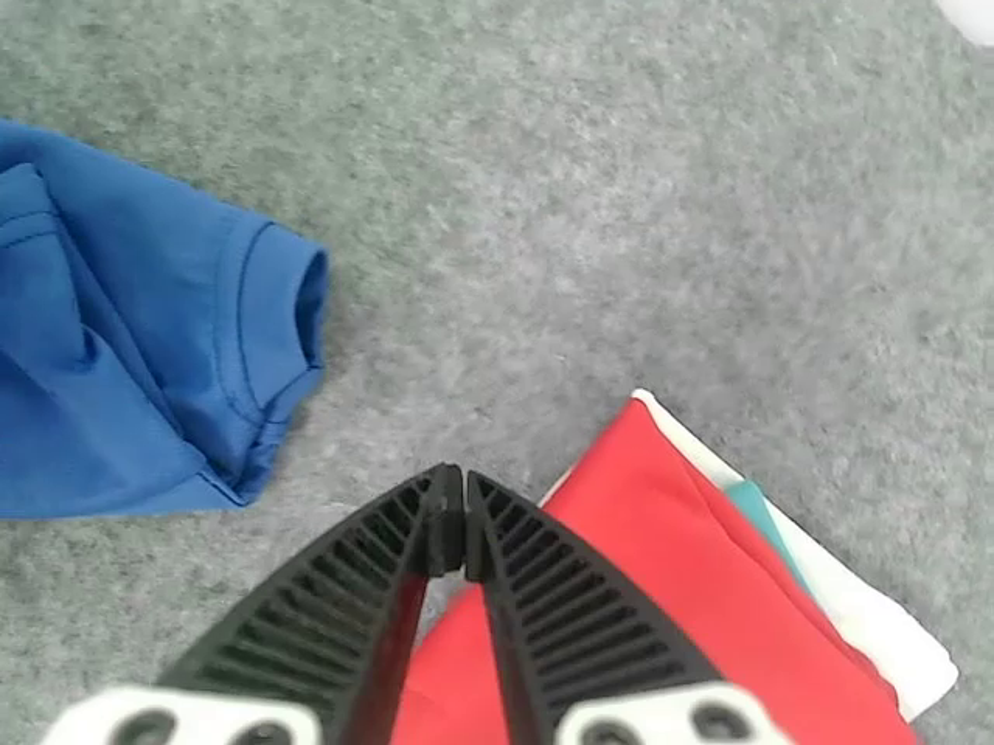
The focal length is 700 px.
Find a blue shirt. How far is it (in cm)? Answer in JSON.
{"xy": [160, 306], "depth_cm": 20.9}
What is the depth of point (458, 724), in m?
0.22
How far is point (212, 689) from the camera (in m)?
0.08
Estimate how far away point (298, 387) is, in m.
0.23
